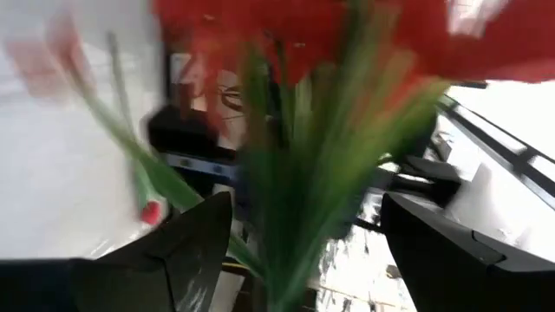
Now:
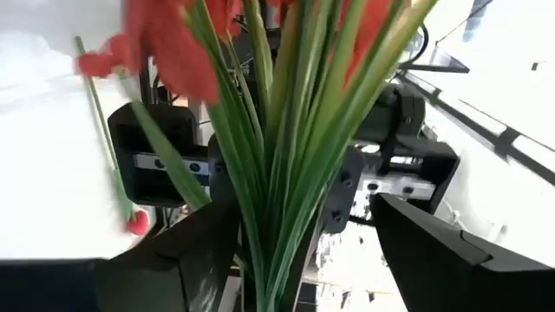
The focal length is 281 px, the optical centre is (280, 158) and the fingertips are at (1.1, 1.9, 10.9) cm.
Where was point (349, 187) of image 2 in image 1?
[356, 201]
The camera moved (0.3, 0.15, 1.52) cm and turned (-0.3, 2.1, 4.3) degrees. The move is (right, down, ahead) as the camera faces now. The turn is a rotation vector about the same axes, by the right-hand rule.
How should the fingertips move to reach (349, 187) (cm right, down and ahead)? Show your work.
Same point in image 1: (356, 201)
Lens distortion: small
With the camera's turn undone = (356, 201) rotated by (0.3, -2.1, -4.3) degrees = (348, 194)
Disparity in y = 194 - 187 = 7 px, too small to triangulate
Depth ≈ 14.2 cm
Right of the camera = (x - centre x) * depth / focal length = (349 - 280) * 14.2 / 281 = 3.5 cm
Down from the camera = (y - centre y) * depth / focal length = (187 - 158) * 14.2 / 281 = 1.5 cm
Offset = (right, down, depth) - fingertips = (3.5, 1.5, 14.2) - (1.1, 1.9, 10.9) = (2.4, -0.4, 3.3) cm
Is that point where the fingertips would close? no
